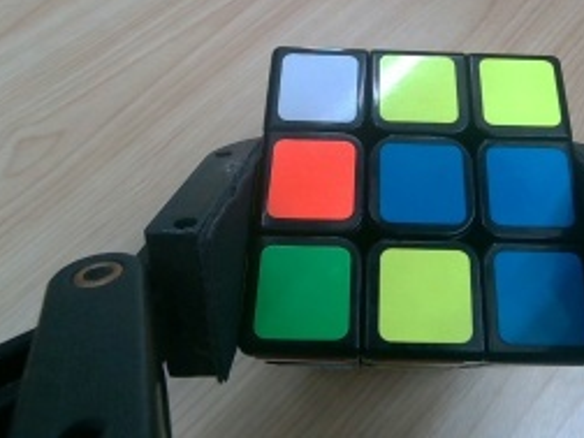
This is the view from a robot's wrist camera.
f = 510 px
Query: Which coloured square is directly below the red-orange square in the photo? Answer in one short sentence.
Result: The green square is directly below the red-orange square.
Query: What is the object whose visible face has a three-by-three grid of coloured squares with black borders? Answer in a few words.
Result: A scrambled Rubik's-style puzzle cube
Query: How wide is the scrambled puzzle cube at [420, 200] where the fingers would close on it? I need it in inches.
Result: 2.2
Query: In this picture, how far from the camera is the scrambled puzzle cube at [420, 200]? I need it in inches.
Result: 3.6
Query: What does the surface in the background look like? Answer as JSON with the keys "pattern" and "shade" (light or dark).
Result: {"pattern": "wood grain", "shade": "light"}
